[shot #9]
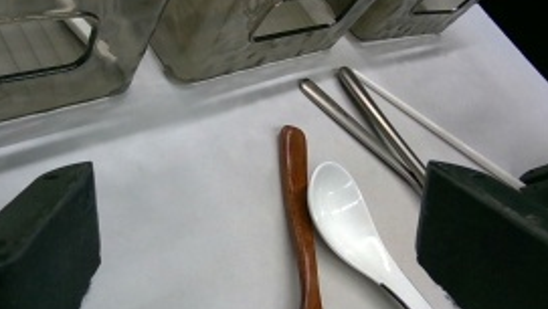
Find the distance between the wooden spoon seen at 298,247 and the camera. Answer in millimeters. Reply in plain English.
The camera is 219 millimeters from the wooden spoon seen at 298,247.

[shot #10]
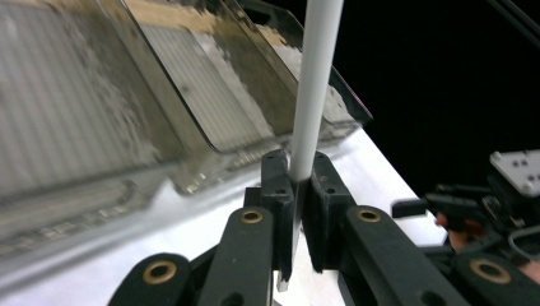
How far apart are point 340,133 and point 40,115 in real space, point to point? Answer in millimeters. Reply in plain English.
Roughly 359 millimeters in a straight line.

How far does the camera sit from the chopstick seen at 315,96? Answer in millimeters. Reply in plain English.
It's about 73 millimeters away.

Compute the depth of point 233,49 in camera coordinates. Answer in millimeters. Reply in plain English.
Roughly 408 millimeters.

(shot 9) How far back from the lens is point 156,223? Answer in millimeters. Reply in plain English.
Approximately 193 millimeters.

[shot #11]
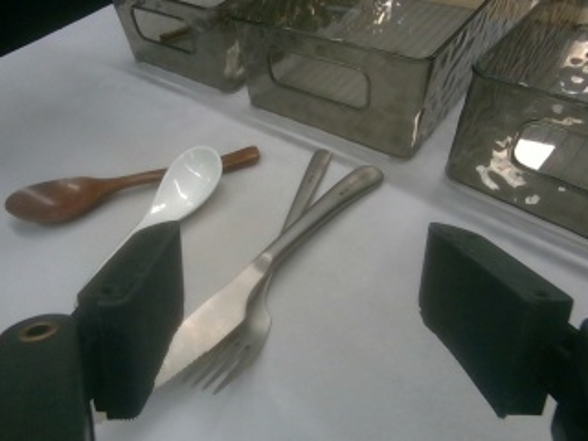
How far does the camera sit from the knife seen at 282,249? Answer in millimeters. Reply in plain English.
Close to 233 millimeters.

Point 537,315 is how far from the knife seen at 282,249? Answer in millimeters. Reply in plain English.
It comes to 172 millimeters.

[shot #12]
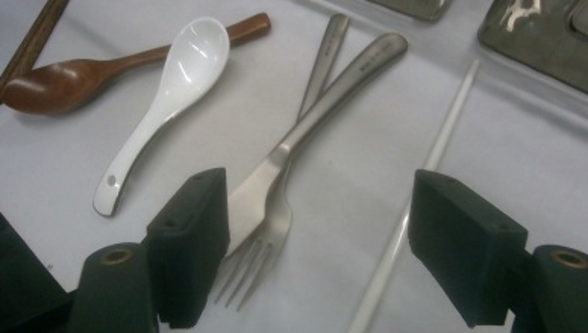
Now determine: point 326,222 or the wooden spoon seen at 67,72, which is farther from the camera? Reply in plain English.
The wooden spoon seen at 67,72 is deeper.

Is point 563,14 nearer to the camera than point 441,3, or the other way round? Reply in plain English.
Going with point 563,14.

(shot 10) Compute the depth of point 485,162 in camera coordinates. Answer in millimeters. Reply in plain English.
Somewhere near 992 millimeters.

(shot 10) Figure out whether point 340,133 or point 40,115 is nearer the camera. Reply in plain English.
Point 40,115 is the nearer one.

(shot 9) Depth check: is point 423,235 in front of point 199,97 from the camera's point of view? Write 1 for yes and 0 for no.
1

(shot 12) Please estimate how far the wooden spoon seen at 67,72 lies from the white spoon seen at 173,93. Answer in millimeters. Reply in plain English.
Straight line: 75 millimeters.

